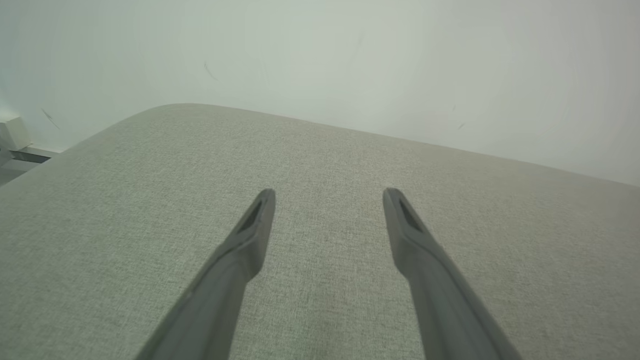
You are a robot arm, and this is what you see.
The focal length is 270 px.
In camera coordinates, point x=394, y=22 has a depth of 523 mm.
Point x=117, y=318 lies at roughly 163 mm from the camera.
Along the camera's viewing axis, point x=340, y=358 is 160 mm out.
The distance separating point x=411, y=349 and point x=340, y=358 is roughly 48 mm.
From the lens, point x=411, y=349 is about 167 mm away.
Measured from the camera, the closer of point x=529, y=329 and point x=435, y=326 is point x=435, y=326.
